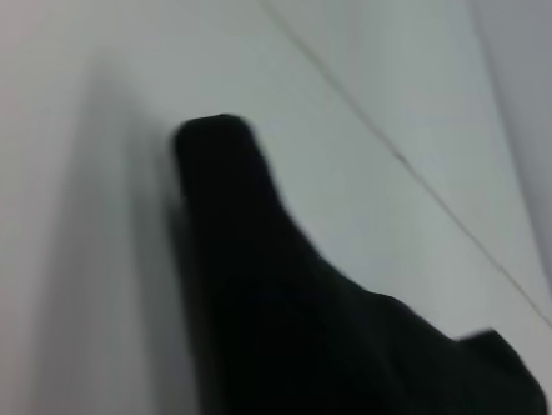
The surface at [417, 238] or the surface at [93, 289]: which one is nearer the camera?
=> the surface at [93, 289]
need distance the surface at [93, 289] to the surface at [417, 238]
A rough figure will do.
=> 12 inches
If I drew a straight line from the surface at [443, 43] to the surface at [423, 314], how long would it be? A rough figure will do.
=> 17 inches
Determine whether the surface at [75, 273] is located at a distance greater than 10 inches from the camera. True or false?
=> false
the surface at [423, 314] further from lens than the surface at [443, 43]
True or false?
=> false
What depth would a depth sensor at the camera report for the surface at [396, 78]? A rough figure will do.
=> 22 inches
